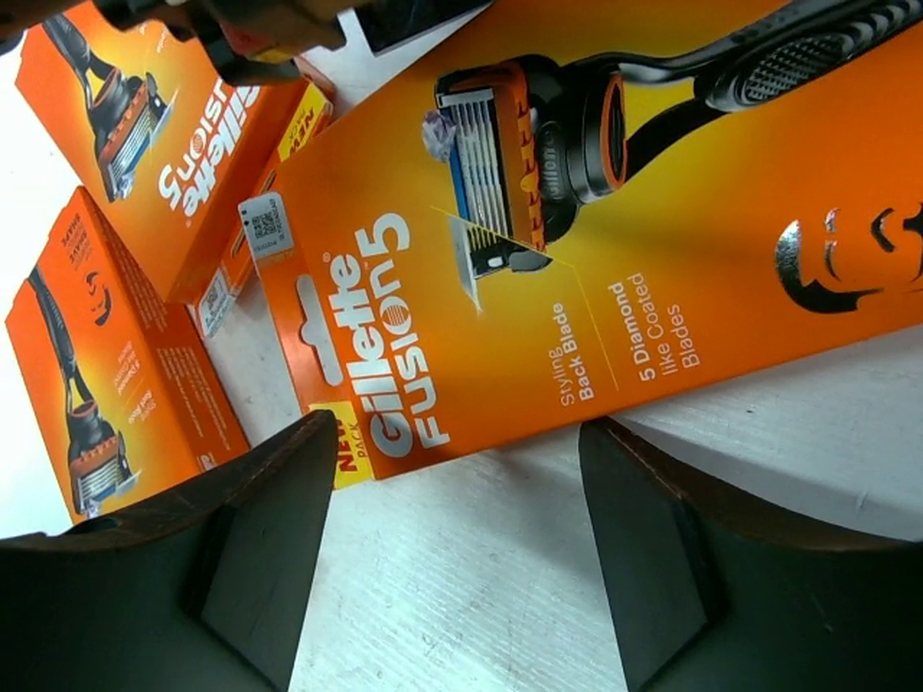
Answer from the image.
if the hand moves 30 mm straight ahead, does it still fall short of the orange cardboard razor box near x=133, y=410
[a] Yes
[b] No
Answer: a
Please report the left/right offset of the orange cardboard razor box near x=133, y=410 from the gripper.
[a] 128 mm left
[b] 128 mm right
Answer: a
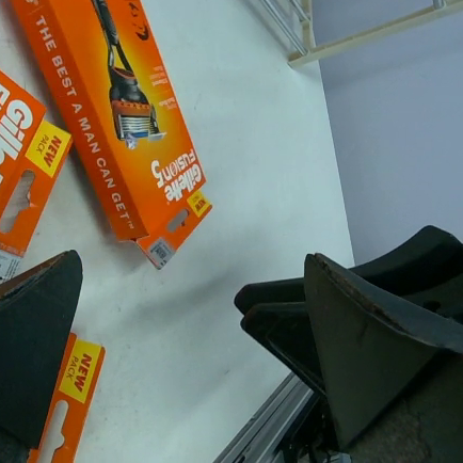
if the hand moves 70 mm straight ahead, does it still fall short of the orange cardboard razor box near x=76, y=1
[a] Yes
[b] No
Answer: a
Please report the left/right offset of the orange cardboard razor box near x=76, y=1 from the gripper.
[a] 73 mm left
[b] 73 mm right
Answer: a
